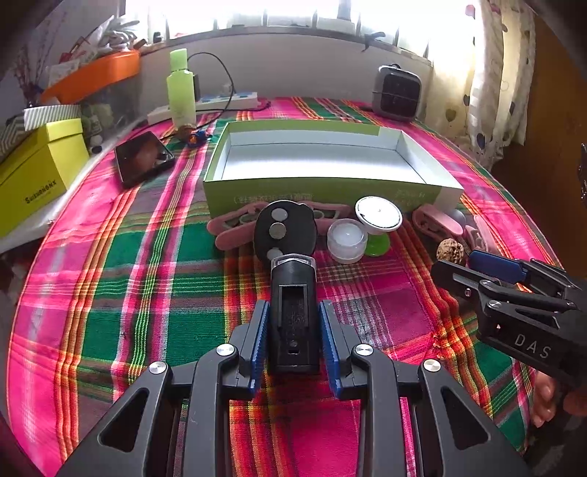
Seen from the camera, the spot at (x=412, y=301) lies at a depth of 13.4 centimeters.
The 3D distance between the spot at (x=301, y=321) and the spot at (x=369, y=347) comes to 3.7 centimeters.
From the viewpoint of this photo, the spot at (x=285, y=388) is 10.0 centimeters away.
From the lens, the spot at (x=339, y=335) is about 8.7 centimeters away.
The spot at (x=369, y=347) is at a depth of 7.8 centimeters.
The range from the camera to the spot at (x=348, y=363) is 7.3 centimeters.
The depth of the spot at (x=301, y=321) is 10.5 centimeters.
